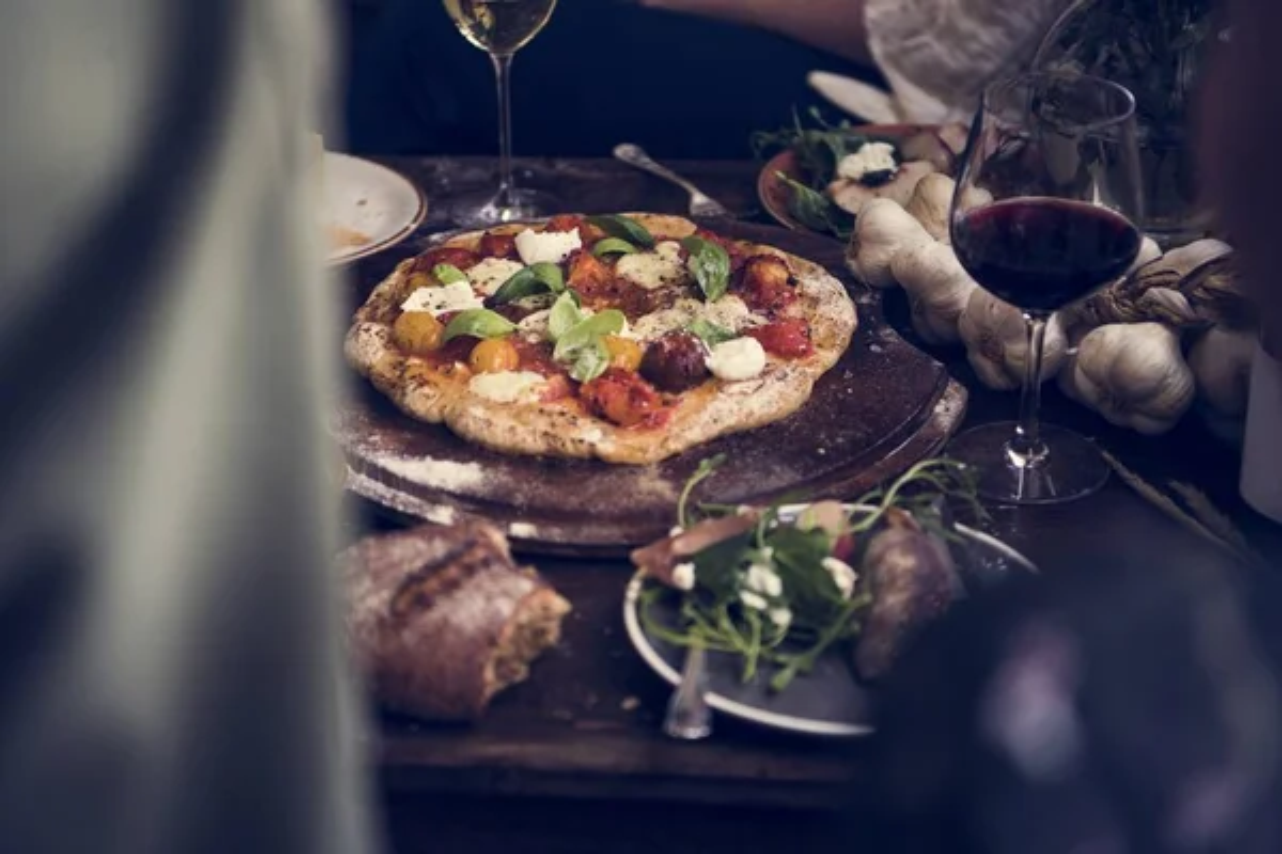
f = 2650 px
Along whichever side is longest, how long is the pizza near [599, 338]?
Around 0.29 m long.
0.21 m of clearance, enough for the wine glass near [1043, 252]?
yes
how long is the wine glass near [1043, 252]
Somewhere around 0.21 m.
